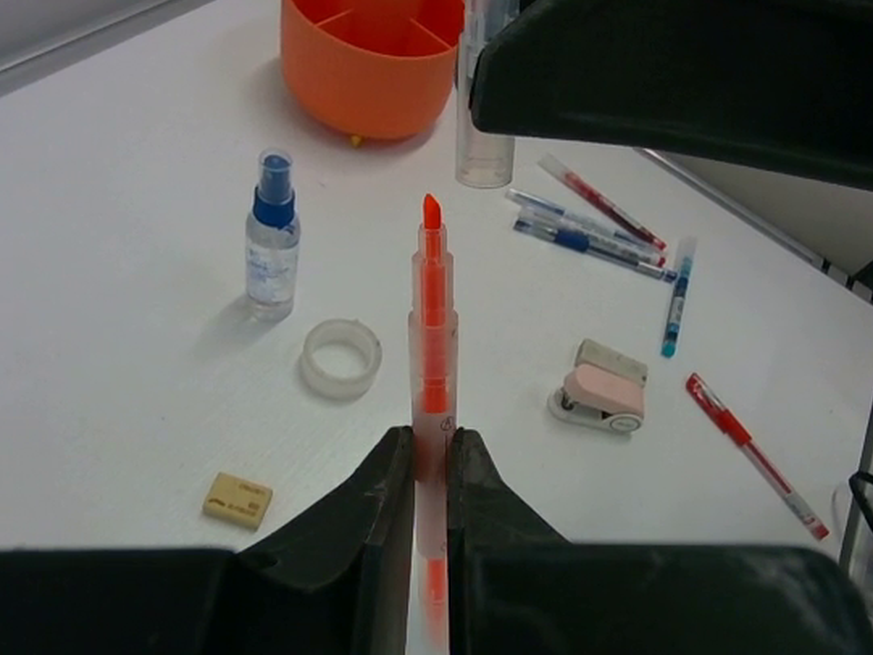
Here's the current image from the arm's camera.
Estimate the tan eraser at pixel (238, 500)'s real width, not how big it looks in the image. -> 33 millimetres
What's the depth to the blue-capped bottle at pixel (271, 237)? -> 357 millimetres
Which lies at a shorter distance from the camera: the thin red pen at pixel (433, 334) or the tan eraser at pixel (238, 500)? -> the thin red pen
